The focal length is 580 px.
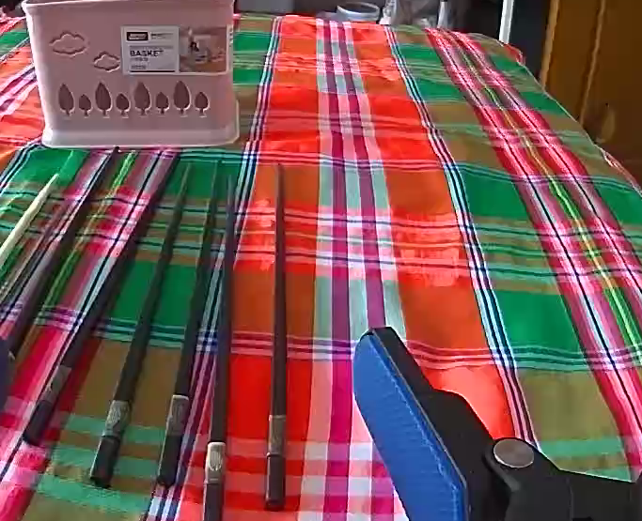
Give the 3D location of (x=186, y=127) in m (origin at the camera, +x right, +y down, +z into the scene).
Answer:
(-0.094, -0.094, 0.393)

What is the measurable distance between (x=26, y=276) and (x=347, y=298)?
6.44 inches

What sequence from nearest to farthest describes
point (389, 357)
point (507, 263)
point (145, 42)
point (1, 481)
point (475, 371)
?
point (389, 357) < point (1, 481) < point (475, 371) < point (507, 263) < point (145, 42)

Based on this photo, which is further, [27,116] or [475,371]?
[27,116]

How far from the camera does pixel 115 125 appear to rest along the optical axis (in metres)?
0.384

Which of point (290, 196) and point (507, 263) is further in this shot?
point (290, 196)

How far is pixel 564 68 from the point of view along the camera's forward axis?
1372 millimetres

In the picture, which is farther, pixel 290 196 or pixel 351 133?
pixel 351 133

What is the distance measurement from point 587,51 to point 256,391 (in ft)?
4.797

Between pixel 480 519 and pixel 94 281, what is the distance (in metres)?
0.247

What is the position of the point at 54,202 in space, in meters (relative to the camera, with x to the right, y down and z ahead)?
(-0.162, -0.034, 0.327)

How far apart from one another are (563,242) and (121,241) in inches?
10.26

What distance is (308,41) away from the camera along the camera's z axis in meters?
0.618

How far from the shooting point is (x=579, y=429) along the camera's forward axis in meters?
0.226

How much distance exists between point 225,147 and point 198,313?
167 millimetres

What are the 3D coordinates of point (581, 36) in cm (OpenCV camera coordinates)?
(70.8, -53.9, 131.9)

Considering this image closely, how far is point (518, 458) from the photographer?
0.081 meters

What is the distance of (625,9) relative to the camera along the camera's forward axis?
128.7cm

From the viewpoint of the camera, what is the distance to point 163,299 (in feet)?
0.894

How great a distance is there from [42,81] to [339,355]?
28.0 cm

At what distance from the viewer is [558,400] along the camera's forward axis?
240mm

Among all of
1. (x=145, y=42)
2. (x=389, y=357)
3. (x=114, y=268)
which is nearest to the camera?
(x=389, y=357)

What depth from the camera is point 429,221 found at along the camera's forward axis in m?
0.344
